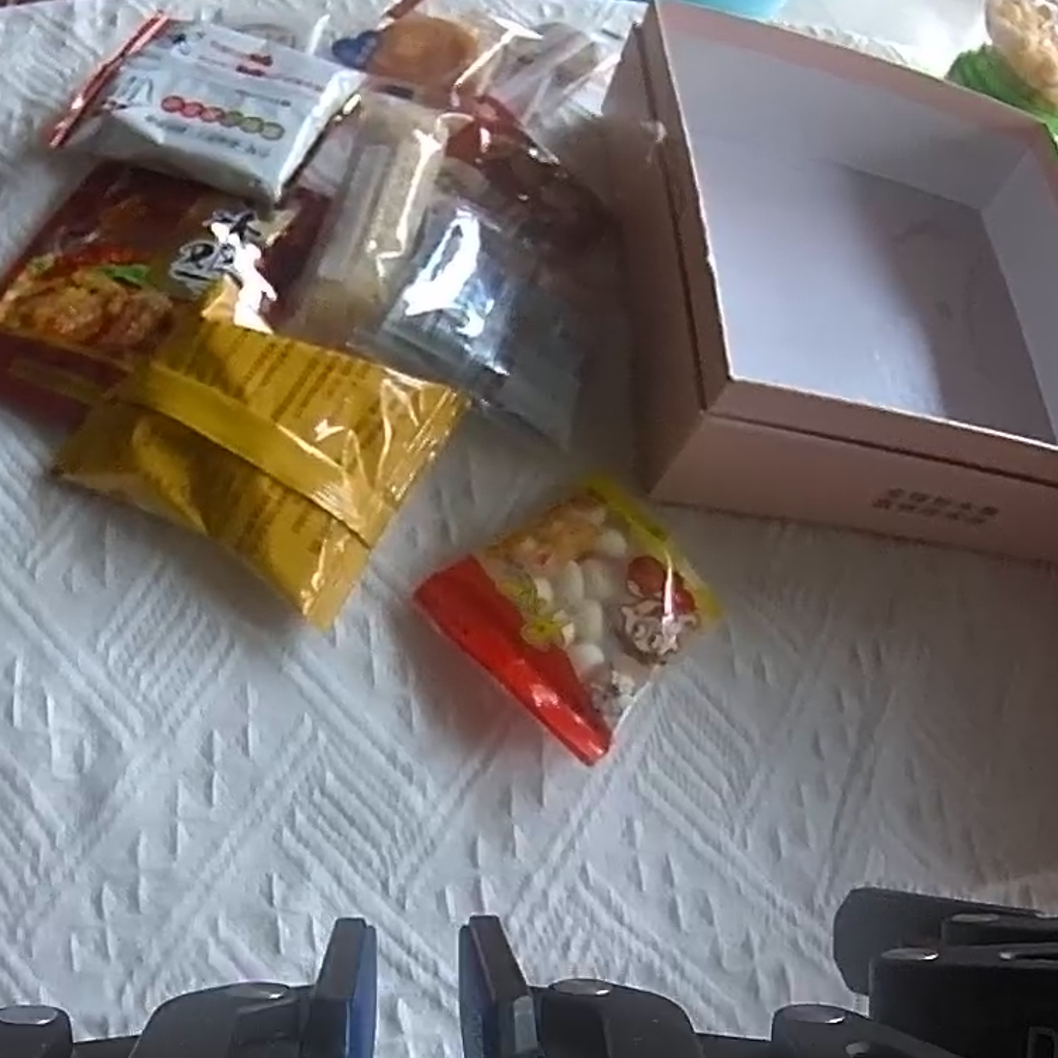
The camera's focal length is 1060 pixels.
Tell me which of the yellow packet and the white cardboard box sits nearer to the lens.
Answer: the yellow packet
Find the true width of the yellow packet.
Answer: 3.4 inches
